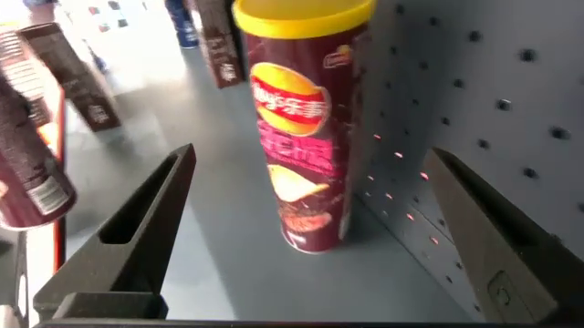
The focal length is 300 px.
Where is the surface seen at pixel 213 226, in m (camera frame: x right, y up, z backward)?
(-0.079, -0.065, -0.302)

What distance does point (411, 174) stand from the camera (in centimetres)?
21.6

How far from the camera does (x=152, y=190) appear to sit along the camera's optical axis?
95 millimetres

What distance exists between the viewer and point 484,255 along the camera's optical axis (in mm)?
85

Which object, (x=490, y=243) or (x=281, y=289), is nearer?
(x=490, y=243)

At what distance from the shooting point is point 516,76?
12.7 centimetres

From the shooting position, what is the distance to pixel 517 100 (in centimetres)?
13.0

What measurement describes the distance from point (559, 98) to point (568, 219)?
0.188ft

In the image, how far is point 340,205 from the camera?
0.225m

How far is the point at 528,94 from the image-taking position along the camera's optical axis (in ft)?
0.411

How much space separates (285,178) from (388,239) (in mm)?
129

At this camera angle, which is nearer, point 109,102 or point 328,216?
point 328,216

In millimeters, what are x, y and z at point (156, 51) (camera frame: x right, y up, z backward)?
(-265, 220, -582)

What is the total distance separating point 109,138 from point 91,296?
41.8 centimetres

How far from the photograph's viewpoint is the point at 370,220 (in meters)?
0.290

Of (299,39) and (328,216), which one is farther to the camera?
(328,216)

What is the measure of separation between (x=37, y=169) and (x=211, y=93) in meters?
0.244

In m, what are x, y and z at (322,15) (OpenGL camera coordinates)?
(0.013, 0.063, -0.127)

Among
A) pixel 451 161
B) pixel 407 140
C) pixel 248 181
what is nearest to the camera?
pixel 451 161

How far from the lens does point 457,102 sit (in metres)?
0.158

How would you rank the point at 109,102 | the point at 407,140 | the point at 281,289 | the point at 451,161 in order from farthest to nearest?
the point at 109,102, the point at 281,289, the point at 407,140, the point at 451,161

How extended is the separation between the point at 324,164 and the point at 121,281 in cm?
13.7

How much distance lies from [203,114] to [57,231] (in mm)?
221
